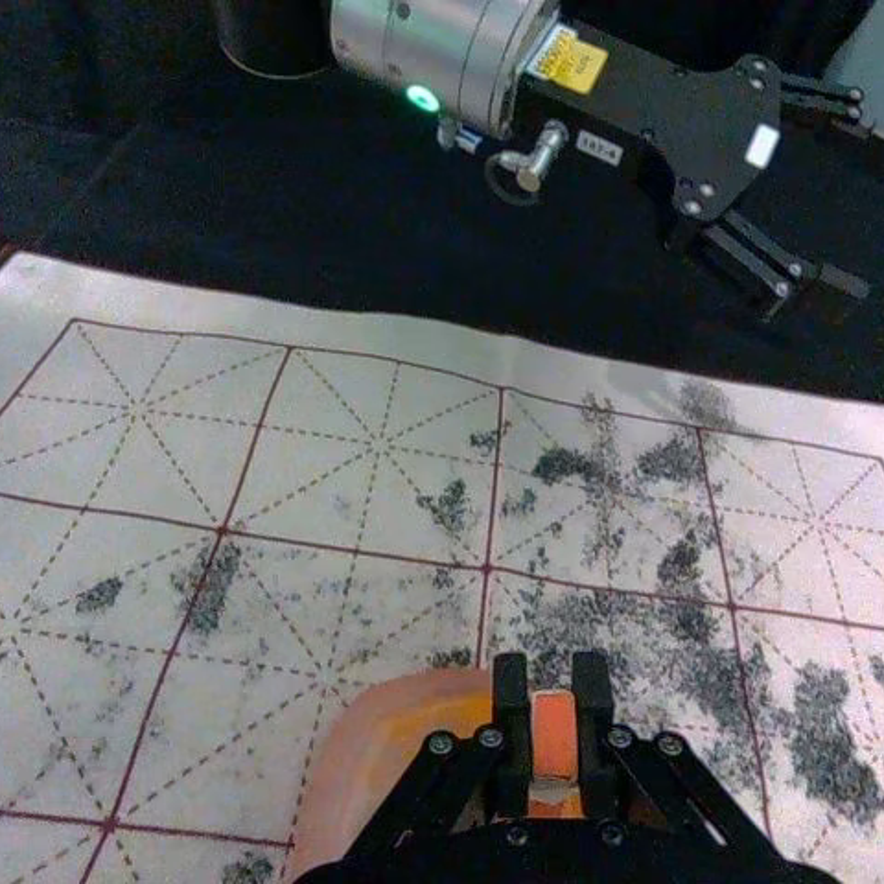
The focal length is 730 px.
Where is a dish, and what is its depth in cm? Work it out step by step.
Pixel: (358, 743)
Edge pixels: (293, 827), (466, 667)
Size in the image = √((466 − 293)² + (827 − 667)²) = 236 px
Real size ≈ 6.7 cm
Distance = focal length × real size ÷ size in the image = 730 × 6.7 ÷ 236 = 20.7 cm
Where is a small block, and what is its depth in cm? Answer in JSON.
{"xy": [557, 743], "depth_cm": 15.0}
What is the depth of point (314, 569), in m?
0.263
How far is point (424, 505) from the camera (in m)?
0.291
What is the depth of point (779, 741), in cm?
25.3
